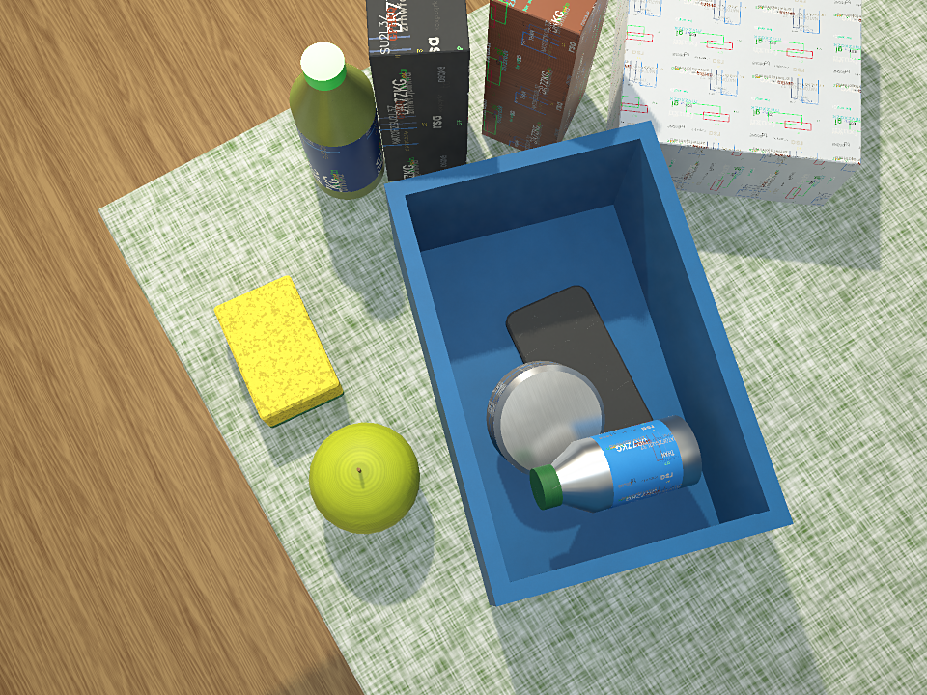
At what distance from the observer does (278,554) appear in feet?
4.65

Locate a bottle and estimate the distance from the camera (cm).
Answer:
(620, 467), 63.9 cm

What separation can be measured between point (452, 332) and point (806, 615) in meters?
0.35

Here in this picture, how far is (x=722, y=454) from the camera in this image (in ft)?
2.19

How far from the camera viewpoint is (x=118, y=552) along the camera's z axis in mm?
1416

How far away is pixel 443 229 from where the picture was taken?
0.74 metres

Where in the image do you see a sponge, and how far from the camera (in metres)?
(278, 351), 0.712 metres

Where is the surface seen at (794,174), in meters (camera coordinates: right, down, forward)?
(0.264, -0.138, 0.739)

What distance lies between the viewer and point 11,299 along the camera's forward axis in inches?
59.77

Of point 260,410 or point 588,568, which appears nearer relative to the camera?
point 588,568

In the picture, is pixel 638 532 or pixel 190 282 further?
pixel 190 282

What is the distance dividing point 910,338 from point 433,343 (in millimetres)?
408

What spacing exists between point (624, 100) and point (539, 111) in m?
0.07

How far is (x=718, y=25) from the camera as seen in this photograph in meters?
0.74

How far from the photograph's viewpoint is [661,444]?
0.65m

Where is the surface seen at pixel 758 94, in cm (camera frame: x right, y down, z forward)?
(23.1, -19.9, 72.7)

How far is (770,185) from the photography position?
30.03 inches

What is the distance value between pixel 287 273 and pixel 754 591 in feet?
1.47
